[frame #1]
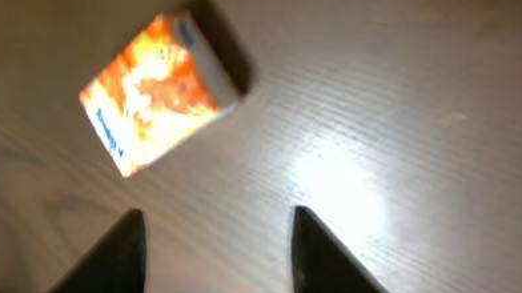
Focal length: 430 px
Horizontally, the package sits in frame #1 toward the left.
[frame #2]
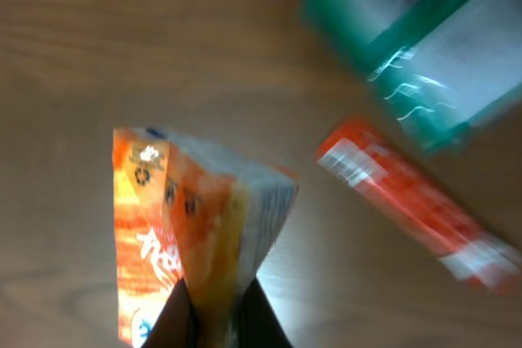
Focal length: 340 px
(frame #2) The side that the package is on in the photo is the right.
